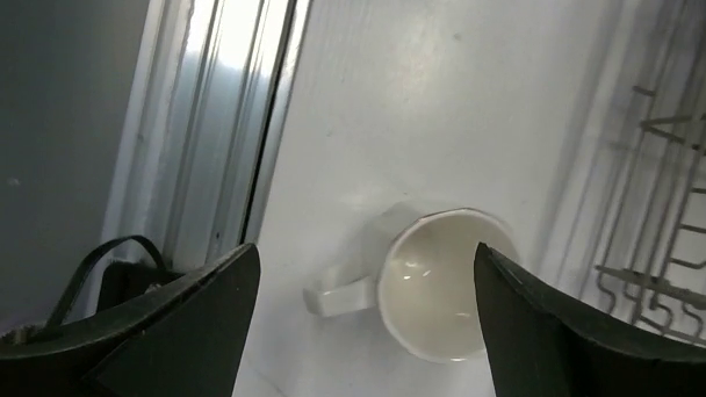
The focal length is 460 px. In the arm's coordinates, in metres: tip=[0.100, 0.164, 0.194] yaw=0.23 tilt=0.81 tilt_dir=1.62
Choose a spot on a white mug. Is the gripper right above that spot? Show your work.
White mug: at (439, 286)
Where the gripper would land: (328, 203)
Error right in the image: about 0.070 m
Error up in the image: about -0.054 m
Image right, in the arm's axes = (cos(yaw), sin(yaw)) = (cos(0.23), sin(0.23)) = (0.974, 0.228)
Image up, in the arm's axes = (-sin(yaw), cos(yaw)) = (-0.228, 0.974)
Move = error right * image right + error up * image up = 0.070 * (0.974, 0.228) + (-0.054) * (-0.228, 0.974) = (0.080, -0.037) m
Target = tip + move = (0.100, 0.164) + (0.080, -0.037) = (0.180, 0.127) m
Length of the move = sqrt(0.080^2 + (-0.037)^2) = 0.088 m
Lined up (within 0.02 m)? 0.088 >= 0.02, so no
